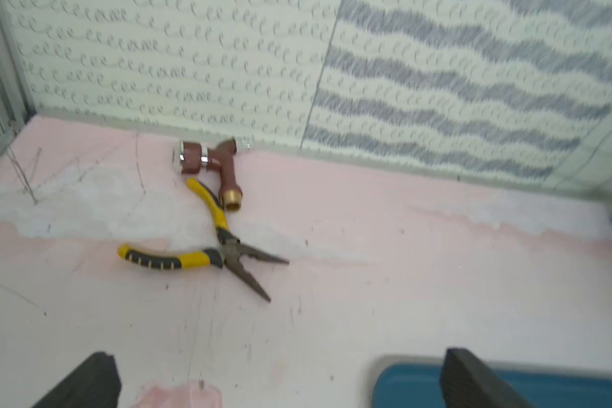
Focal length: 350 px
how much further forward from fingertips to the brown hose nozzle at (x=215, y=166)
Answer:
approximately 31 cm
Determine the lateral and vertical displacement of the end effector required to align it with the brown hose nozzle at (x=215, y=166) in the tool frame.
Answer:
8 cm left, 9 cm down
